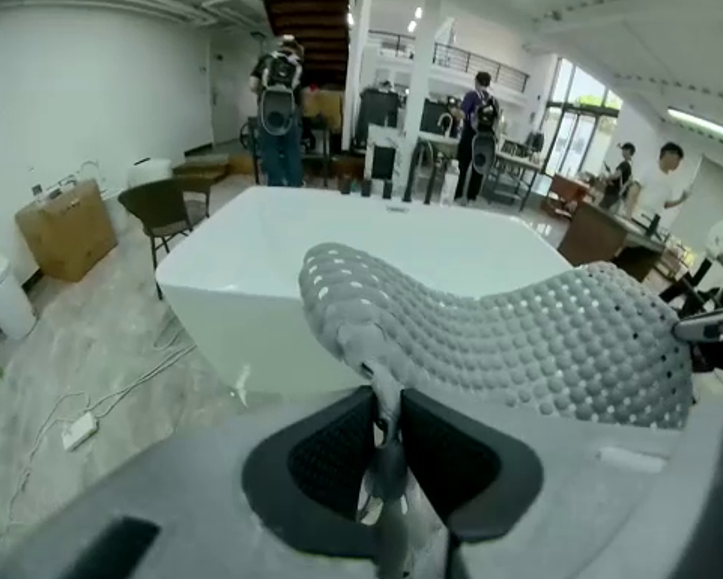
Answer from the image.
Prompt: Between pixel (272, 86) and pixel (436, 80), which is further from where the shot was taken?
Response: Pixel (436, 80)

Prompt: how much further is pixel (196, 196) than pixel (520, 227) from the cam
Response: 1.5 m

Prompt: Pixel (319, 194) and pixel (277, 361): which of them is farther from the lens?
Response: Pixel (319, 194)

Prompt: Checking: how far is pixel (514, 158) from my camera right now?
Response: 2.6 m

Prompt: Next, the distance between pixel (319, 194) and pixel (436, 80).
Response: 8.3 m

